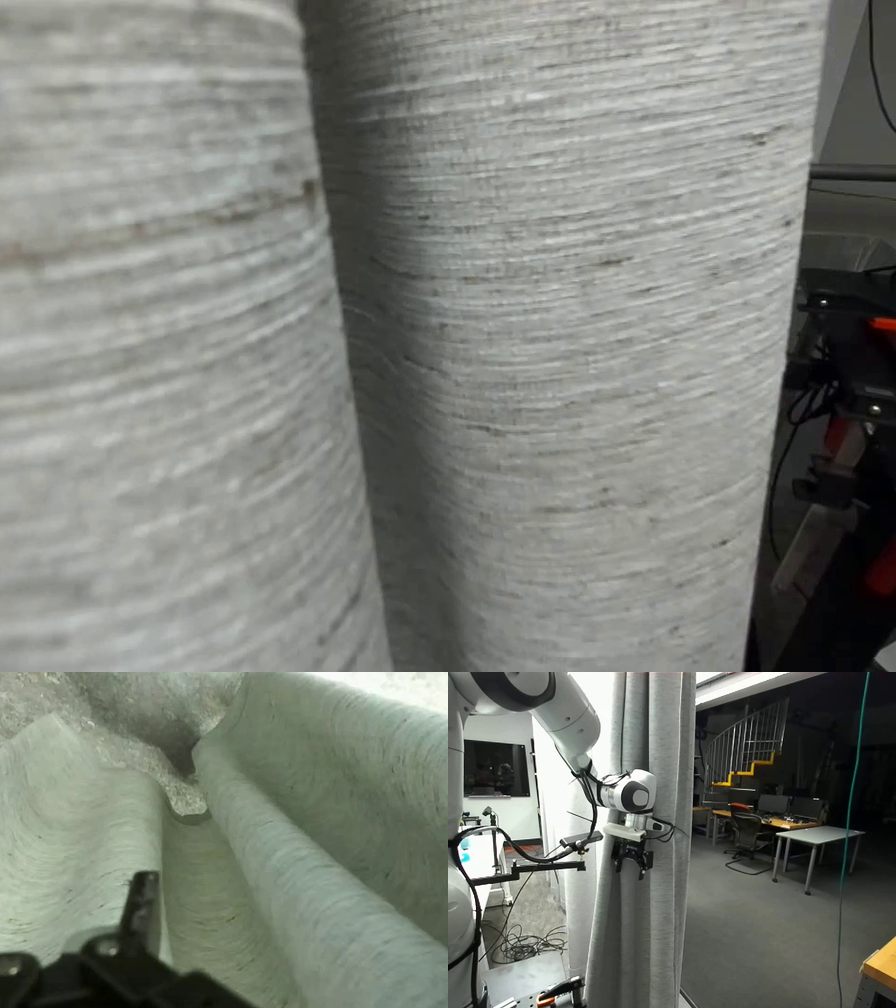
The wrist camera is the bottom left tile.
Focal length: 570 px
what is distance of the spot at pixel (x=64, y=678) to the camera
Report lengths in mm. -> About 1196 millimetres from the camera.
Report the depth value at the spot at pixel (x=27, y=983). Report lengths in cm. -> Approximately 10.3 centimetres.
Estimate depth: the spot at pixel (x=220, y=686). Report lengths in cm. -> Somewhere near 124.4 centimetres.
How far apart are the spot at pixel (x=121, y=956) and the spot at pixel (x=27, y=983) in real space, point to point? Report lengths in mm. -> approx 19 millimetres
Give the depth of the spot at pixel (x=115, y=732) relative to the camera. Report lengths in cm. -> Its depth is about 123.7 centimetres.
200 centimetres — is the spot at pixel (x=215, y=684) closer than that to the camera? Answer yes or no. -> yes
